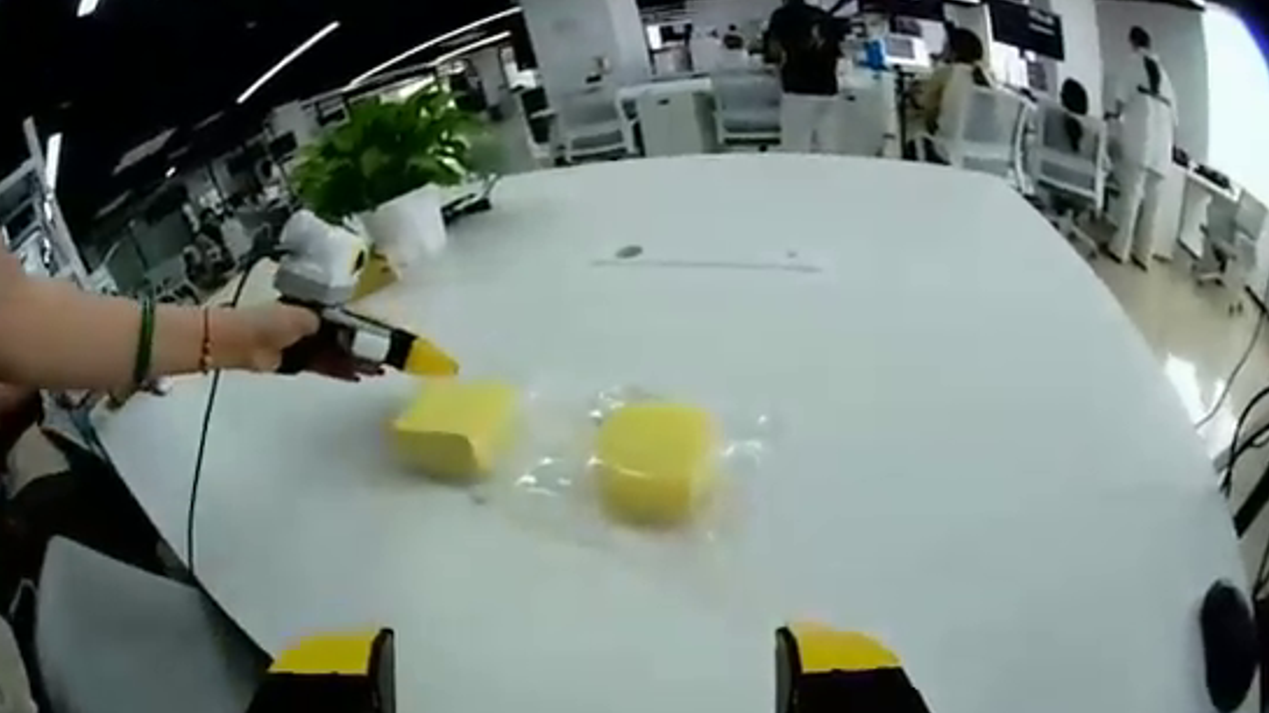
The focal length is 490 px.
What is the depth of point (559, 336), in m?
0.504
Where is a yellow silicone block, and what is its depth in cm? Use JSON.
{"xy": [655, 448], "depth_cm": 30.0}
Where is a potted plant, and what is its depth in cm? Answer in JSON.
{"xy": [376, 168], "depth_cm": 66.8}
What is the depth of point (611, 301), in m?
0.538
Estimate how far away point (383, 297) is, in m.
0.749
